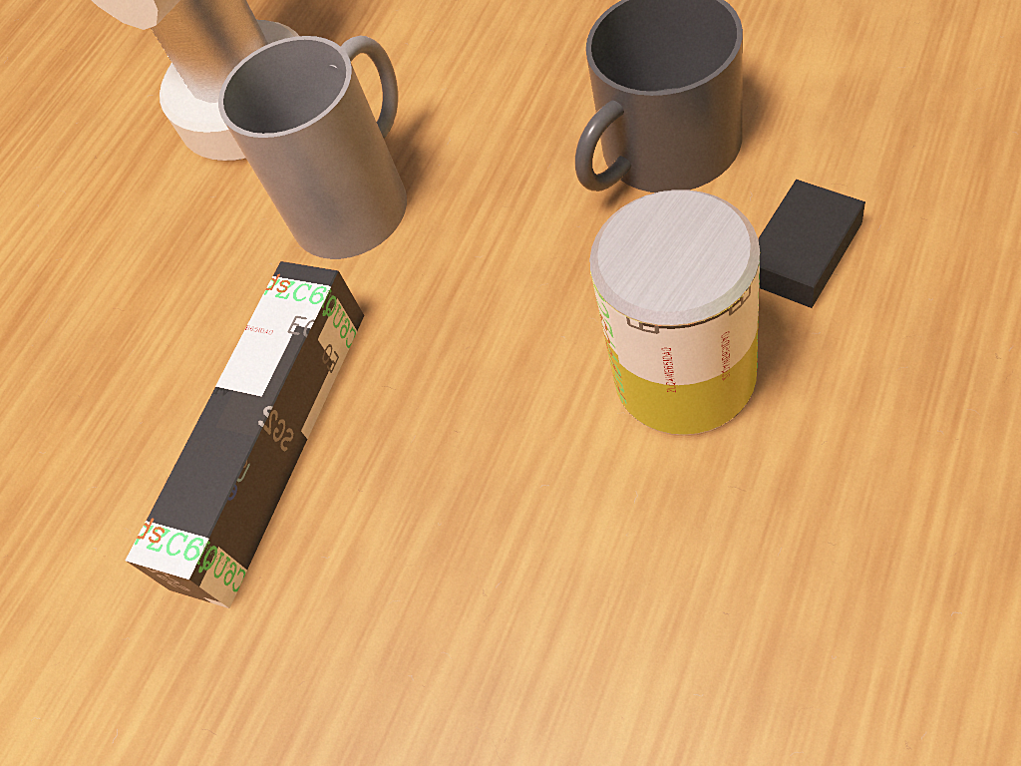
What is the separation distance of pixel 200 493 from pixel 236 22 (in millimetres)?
310

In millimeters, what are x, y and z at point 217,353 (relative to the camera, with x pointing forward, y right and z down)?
(600, -176, -18)

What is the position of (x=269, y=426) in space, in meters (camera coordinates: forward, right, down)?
(0.516, -0.124, 0.022)

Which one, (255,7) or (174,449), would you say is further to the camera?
(255,7)

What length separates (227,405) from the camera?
52.1 cm

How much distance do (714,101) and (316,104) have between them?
0.781ft

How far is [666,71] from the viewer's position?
2.030 feet

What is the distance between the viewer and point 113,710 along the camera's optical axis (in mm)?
498

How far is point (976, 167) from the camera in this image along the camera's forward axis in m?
0.560

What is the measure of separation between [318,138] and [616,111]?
162 millimetres

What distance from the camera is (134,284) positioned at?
0.642m

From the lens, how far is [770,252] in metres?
0.534

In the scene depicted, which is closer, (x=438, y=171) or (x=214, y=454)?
(x=214, y=454)

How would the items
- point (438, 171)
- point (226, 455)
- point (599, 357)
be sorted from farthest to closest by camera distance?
point (438, 171) → point (599, 357) → point (226, 455)

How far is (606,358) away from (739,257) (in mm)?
132

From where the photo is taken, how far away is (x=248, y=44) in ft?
2.107

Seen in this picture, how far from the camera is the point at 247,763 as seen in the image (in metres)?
0.471
